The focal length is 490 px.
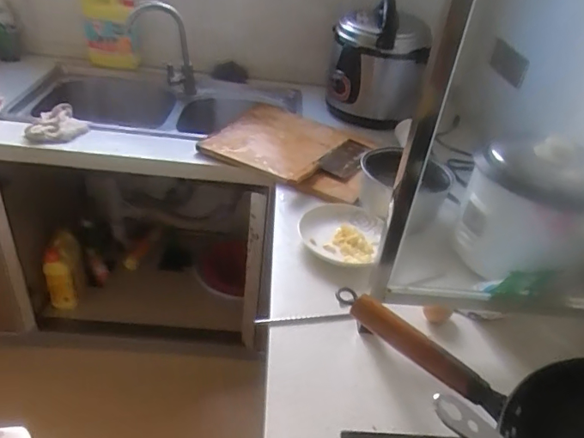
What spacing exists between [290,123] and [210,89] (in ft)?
0.973

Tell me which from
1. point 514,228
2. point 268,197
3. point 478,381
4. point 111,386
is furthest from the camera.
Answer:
point 111,386

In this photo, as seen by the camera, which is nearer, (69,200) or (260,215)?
(260,215)

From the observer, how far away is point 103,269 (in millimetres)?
1642

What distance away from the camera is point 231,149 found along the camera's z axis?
1111mm

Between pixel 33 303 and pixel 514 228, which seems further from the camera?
pixel 33 303

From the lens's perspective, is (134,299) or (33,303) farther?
(134,299)

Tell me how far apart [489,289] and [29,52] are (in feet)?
4.285

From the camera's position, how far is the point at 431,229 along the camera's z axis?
39.03 inches

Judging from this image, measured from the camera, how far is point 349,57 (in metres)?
1.267

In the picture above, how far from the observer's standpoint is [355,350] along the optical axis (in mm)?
718

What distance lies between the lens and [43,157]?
1.047 metres

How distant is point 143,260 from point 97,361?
1.159ft

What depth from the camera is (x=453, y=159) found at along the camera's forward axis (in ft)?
3.908

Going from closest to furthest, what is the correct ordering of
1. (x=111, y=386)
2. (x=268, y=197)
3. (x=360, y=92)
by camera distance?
(x=268, y=197)
(x=360, y=92)
(x=111, y=386)

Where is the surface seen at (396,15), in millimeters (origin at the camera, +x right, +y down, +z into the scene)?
(257, -503, 1205)

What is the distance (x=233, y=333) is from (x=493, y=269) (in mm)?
878

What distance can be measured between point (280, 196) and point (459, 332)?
44.7cm

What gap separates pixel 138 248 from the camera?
5.481ft

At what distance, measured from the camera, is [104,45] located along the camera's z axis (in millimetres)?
1351

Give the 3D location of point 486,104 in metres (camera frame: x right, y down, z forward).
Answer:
(0.575, -0.339, 1.444)

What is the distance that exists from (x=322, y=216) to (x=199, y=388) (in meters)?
0.888

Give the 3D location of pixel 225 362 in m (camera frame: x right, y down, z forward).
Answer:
(-0.211, 0.457, 1.551)
